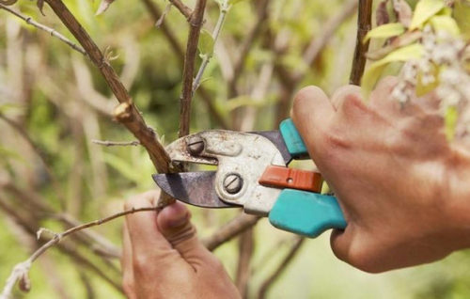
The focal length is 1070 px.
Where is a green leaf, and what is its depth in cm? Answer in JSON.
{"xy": [387, 59], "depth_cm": 49.0}
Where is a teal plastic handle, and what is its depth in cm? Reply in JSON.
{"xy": [306, 212], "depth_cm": 62.6}
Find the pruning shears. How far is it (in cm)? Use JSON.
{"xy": [253, 179], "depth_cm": 65.2}
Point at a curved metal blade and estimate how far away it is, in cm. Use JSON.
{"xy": [192, 188], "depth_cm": 65.8}
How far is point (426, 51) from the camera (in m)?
0.486
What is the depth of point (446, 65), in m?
0.482
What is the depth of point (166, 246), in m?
0.692
